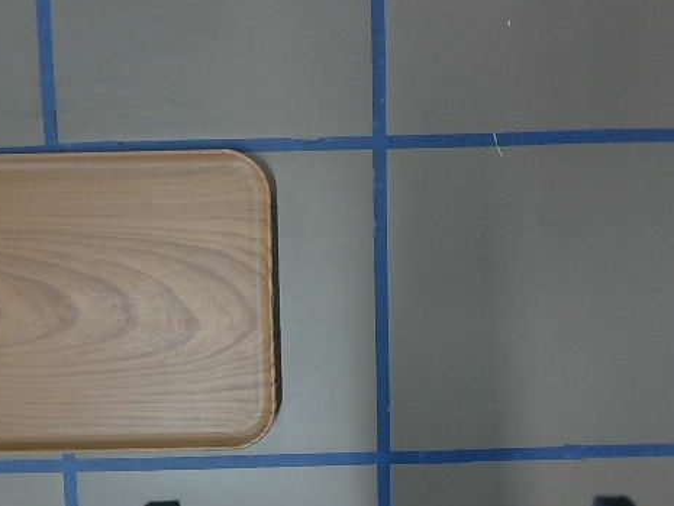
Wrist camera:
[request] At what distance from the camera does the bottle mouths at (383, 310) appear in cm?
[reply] No bottle mouths visible.
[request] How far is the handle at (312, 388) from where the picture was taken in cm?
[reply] Not in view.
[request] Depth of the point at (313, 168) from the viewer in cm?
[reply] 50.3
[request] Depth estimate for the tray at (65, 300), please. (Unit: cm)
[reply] 50.4
